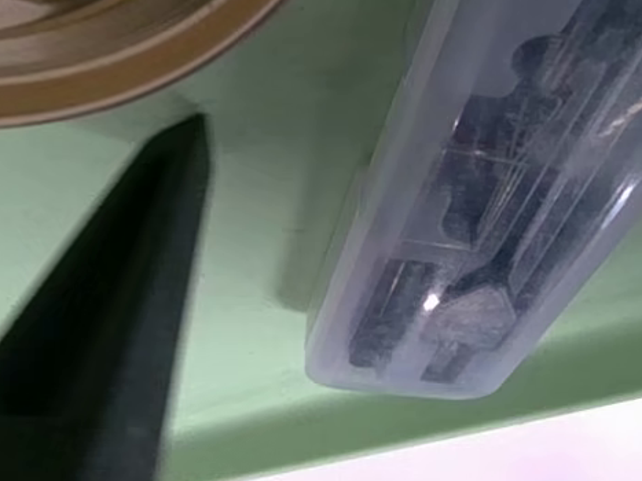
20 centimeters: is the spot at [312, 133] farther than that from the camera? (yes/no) No
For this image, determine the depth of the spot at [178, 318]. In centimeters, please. Approximately 10.4 centimeters
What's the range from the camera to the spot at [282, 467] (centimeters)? Approximately 20.7 centimeters
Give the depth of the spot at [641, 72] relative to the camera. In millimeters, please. Approximately 94 millimeters
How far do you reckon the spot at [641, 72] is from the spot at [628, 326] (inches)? Approximately 3.3 inches
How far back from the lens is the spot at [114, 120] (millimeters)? Approximately 124 millimeters
